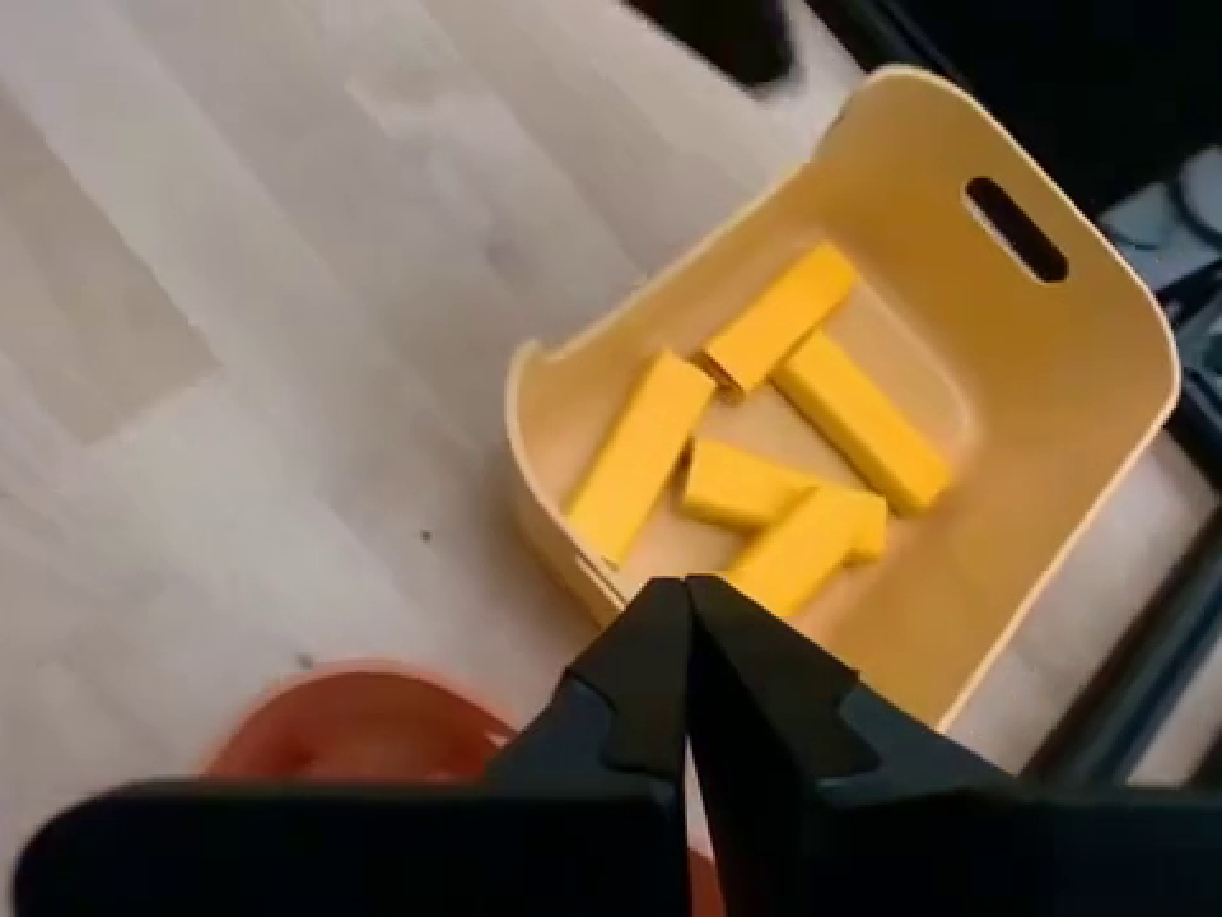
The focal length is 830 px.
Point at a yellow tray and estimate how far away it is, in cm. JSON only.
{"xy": [1022, 360], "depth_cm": 30.6}
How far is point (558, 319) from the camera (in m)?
0.292
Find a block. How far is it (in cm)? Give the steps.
Location: (614, 497)
Opposite edges: (606, 437), (669, 474)
Size in the image = sqrt((669 - 606)**2 + (474 - 437)**2) = 73 px
True size ~ 2.4 cm
Distance from the camera = focal length * true size / size in the image = 830 * 2.4 / 73 = 27.3 cm
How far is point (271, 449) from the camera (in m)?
0.252
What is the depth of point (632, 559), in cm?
27.5
